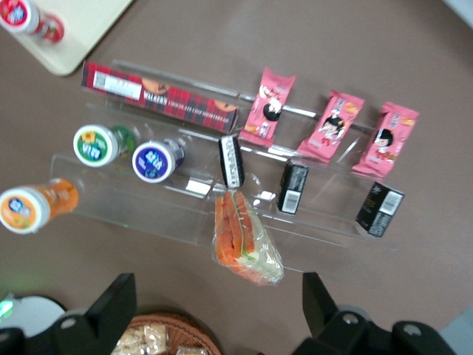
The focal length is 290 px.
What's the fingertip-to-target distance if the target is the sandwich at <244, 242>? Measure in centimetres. 16.2 cm
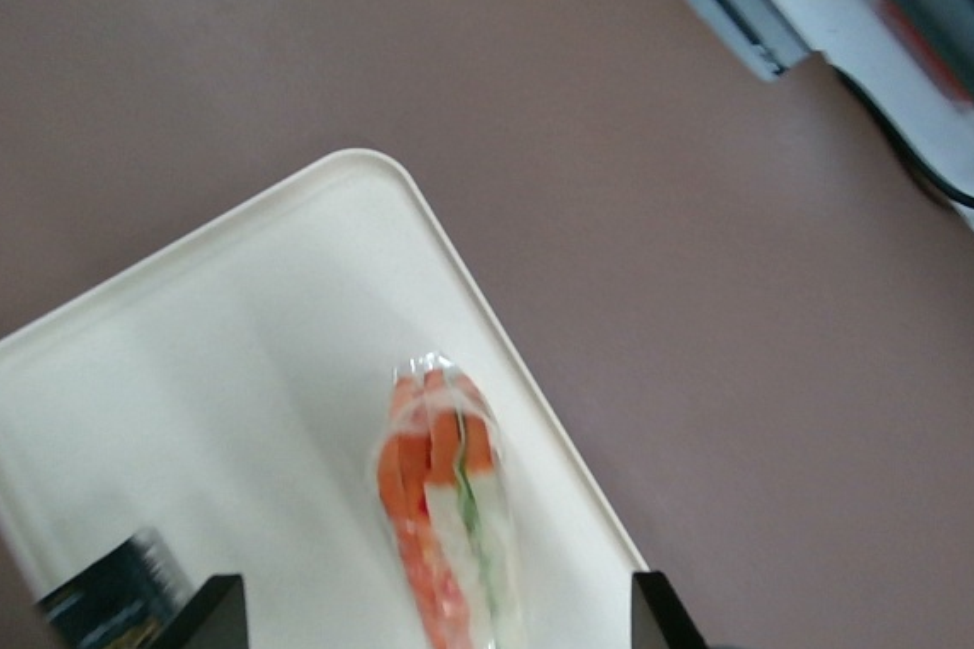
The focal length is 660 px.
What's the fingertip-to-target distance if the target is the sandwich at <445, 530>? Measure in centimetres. 10.5 cm
